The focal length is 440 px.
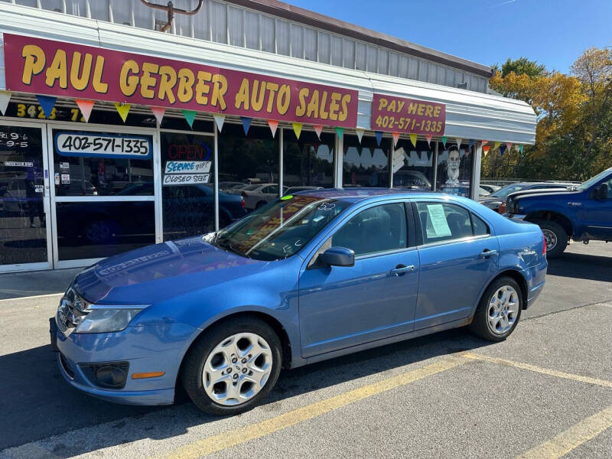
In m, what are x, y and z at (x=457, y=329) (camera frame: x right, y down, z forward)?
(1.65, 1.09, 4.79)

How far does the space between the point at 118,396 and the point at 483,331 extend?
332cm

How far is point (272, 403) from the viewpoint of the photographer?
3.21 meters

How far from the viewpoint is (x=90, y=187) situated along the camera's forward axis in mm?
7090

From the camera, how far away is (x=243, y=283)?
2998 millimetres

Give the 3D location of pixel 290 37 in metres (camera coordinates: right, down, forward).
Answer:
(-0.34, -4.13, 9.45)

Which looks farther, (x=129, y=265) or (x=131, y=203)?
(x=131, y=203)

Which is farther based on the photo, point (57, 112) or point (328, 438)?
point (57, 112)

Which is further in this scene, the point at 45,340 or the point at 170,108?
the point at 170,108

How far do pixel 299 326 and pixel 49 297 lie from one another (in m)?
4.05

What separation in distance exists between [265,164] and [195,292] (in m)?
6.24

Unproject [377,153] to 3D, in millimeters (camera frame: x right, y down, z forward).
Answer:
(1693, -1802, 10375)

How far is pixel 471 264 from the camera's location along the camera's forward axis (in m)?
4.07

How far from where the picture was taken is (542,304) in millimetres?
5797

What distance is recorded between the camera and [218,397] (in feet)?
9.67

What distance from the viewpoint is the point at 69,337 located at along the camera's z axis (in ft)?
9.35

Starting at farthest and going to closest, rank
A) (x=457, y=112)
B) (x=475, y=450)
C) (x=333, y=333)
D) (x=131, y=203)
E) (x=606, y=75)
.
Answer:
(x=606, y=75)
(x=457, y=112)
(x=131, y=203)
(x=333, y=333)
(x=475, y=450)

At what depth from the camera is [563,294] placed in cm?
633

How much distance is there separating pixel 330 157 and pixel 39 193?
219 inches

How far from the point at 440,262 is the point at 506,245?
96 cm

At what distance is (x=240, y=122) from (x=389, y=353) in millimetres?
5743

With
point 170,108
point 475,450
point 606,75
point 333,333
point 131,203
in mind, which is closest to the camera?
point 475,450

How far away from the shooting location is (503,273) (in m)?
4.39
